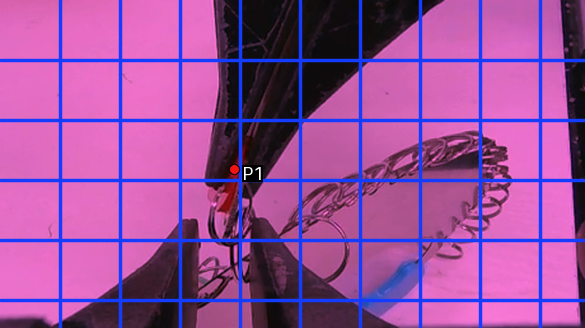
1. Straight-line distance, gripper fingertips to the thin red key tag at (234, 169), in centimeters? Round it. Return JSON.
{"value_cm": 3}
